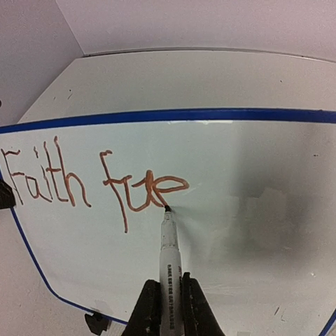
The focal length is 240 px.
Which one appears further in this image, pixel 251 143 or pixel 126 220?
pixel 126 220

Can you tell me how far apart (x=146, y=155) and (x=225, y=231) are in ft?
0.202

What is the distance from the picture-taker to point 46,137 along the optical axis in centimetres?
14.6

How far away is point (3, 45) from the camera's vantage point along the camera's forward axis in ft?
1.644

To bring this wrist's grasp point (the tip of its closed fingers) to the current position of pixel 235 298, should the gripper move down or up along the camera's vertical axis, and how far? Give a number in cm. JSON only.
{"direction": "down", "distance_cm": 4.3}

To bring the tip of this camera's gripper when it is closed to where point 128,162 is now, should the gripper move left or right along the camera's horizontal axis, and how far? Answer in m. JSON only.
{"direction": "left", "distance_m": 0.025}

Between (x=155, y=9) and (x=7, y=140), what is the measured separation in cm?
53.3

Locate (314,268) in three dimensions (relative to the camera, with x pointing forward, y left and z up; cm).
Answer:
(12.3, -9.1, -6.3)

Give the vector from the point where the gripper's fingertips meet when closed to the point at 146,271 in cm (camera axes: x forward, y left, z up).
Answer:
(7.3, 1.9, -2.5)

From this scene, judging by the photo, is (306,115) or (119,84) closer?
(306,115)

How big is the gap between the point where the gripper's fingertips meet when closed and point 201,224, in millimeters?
47

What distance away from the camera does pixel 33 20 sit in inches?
21.75

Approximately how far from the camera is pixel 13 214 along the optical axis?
204 millimetres

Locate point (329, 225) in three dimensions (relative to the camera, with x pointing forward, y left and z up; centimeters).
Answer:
(11.0, -8.9, -3.2)

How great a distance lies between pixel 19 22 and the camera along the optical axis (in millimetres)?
516

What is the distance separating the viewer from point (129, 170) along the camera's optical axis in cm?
13.5

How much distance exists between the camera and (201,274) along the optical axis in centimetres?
15.1

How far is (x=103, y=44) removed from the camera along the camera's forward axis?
2.283 ft

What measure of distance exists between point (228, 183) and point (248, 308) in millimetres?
107

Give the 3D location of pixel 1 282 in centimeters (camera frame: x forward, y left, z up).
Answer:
(30.8, 28.1, -19.2)

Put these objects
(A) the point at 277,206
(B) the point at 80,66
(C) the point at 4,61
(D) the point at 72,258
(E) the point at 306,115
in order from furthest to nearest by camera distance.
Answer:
(B) the point at 80,66
(C) the point at 4,61
(D) the point at 72,258
(A) the point at 277,206
(E) the point at 306,115

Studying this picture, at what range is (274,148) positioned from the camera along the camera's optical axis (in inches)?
4.16

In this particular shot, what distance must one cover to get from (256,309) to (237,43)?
55.4 centimetres

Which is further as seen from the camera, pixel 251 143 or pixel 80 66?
pixel 80 66

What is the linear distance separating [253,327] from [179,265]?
5.00 inches

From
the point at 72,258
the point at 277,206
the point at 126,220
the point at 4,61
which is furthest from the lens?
the point at 4,61

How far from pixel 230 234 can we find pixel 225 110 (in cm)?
6.9
